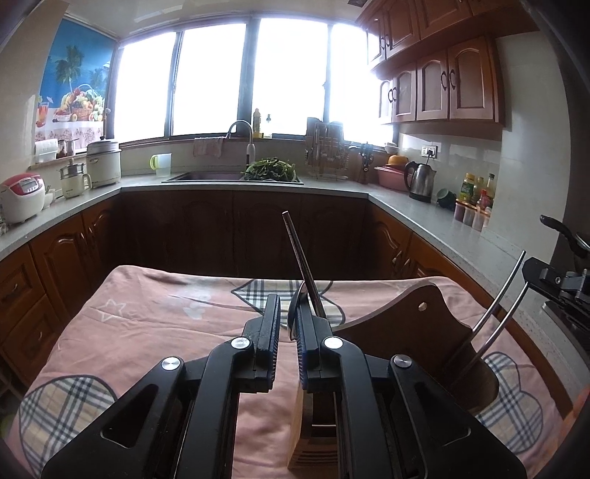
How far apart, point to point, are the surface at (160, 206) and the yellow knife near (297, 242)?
not visible
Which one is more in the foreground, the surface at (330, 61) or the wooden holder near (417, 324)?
the wooden holder near (417, 324)
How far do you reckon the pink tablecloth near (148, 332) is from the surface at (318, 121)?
155 centimetres
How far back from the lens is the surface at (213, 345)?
27 centimetres
